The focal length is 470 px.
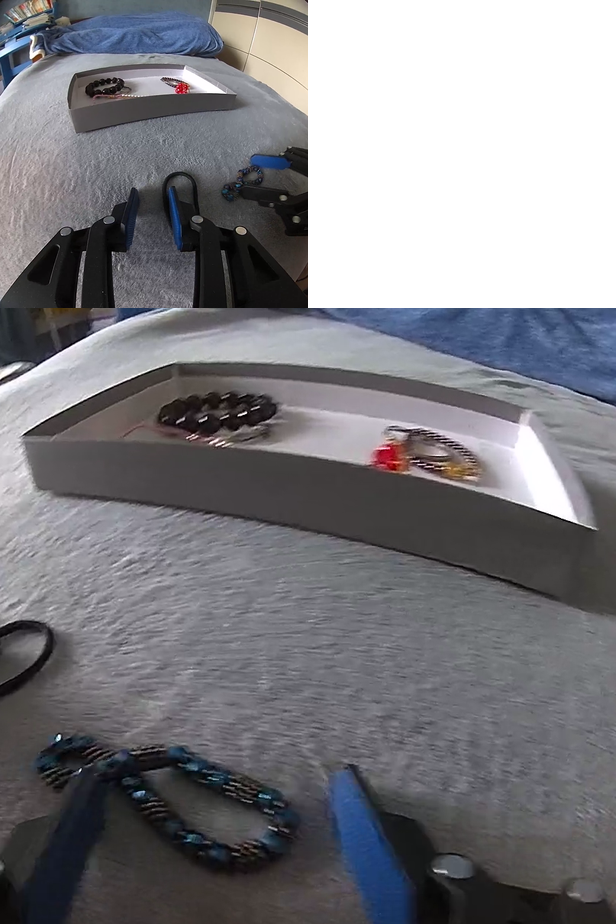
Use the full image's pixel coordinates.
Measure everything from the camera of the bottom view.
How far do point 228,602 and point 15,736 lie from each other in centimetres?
8.9

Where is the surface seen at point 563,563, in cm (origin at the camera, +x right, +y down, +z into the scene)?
(11.1, -2.4, 18.1)

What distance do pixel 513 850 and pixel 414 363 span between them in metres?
0.59

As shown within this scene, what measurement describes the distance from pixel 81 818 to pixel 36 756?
0.154 feet

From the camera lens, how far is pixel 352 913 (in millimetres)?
94

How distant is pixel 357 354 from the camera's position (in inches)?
21.61

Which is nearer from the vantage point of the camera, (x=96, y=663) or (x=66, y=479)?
(x=96, y=663)

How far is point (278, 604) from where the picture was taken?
173mm

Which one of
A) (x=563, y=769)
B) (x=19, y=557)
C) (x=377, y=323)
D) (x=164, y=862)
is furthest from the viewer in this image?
(x=377, y=323)

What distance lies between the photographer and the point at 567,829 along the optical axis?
0.370 ft

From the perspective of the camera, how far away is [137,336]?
1.940 ft

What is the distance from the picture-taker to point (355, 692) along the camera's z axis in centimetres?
14.5

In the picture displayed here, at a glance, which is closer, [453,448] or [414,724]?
[414,724]

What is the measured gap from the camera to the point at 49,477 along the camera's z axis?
0.23 m

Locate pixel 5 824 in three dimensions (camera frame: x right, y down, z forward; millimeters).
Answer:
(-80, 56, 98)

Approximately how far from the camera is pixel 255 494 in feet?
0.67

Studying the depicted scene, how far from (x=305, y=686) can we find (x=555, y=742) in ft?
0.28
